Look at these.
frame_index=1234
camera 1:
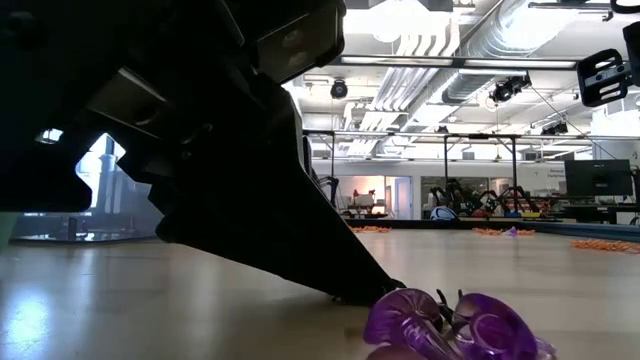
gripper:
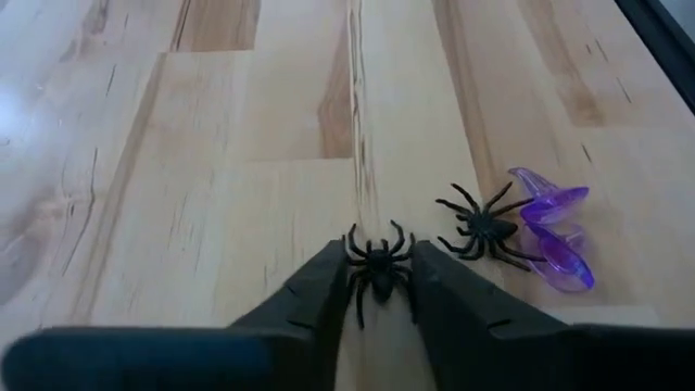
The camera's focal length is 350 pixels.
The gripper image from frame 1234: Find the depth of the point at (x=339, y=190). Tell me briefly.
The camera is 12.0 centimeters from the point at (x=339, y=190).
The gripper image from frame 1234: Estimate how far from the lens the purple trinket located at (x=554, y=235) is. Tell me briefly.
11.0 centimeters.
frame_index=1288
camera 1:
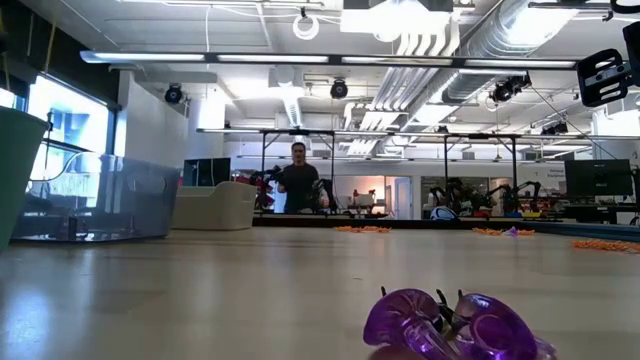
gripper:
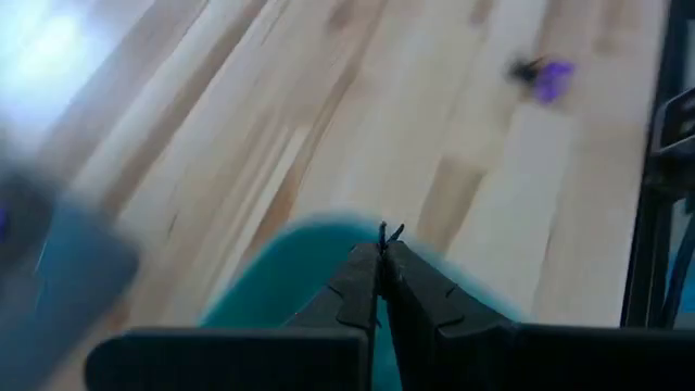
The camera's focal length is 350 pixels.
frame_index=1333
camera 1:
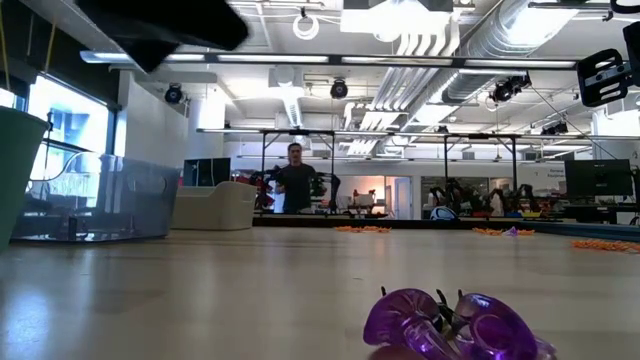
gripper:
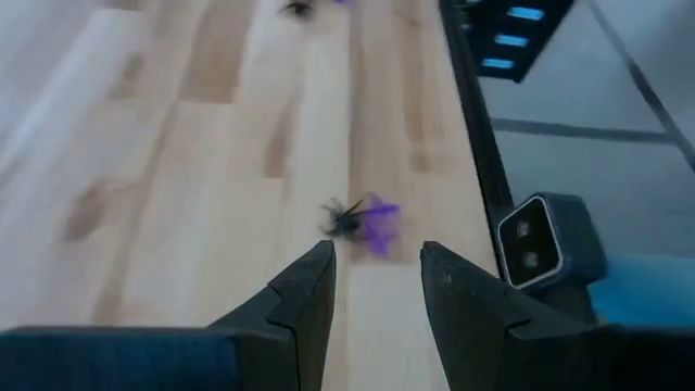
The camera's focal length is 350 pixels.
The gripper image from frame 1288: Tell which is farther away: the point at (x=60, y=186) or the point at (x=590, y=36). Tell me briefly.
The point at (x=590, y=36), I'd say.
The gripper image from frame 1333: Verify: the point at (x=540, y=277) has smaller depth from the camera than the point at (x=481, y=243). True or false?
True
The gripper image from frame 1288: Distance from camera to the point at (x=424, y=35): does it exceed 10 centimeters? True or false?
True
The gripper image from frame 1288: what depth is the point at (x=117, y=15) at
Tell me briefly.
28.2 centimeters, roughly.
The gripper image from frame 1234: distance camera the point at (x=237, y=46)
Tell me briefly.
15.3 centimeters from the camera.
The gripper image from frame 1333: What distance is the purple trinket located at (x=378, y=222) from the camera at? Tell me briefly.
Depth: 22.9 centimeters.
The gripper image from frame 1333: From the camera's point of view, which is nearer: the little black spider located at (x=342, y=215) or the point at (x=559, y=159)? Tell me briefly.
Looks like the little black spider located at (x=342, y=215).
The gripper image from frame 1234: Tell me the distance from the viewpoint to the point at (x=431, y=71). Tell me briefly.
Looks like 14.6 centimeters.
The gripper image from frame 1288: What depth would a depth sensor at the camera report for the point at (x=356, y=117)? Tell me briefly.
25.8 centimeters from the camera.
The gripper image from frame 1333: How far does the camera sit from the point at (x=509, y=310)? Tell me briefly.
Around 6.5 centimeters.
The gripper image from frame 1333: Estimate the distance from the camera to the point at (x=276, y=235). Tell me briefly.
I'd estimate 21.5 centimeters.
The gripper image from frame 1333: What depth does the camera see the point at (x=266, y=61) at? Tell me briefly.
It's about 29.5 centimeters away.
